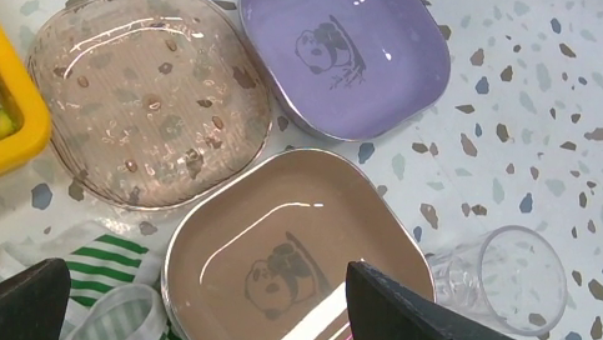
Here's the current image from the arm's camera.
If you had to point to where the cup is, would you point right or left of centre?
A. right
B. left
-> A
Seen from the wrist camera, should the robot steer its gripper right or left to retreat from the cup?
A. right
B. left
-> B
